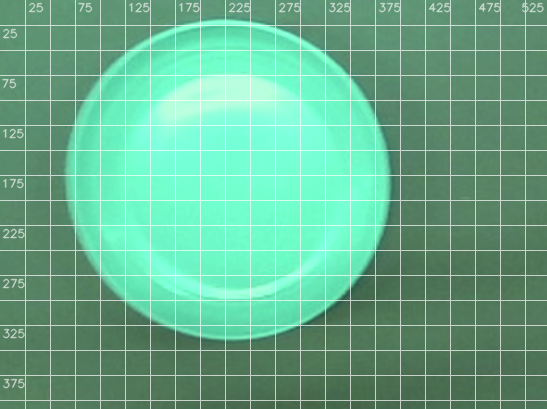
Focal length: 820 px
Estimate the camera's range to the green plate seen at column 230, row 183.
Depth: 0.527 meters.

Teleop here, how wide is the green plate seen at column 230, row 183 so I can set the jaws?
Around 0.200 meters across.

